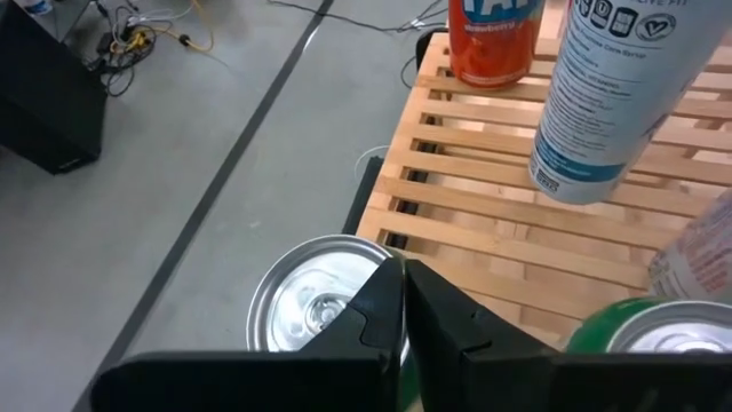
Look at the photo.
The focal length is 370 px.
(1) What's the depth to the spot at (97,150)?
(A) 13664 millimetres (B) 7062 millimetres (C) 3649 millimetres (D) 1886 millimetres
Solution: D
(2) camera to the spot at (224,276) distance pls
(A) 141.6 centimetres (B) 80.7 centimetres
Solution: A
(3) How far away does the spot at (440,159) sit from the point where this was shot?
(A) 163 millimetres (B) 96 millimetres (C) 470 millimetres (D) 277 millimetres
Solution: D
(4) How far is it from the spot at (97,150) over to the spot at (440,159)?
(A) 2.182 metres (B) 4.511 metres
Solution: A
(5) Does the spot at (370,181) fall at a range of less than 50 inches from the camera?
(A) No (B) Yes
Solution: B
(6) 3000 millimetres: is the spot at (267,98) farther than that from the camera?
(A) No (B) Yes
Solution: A
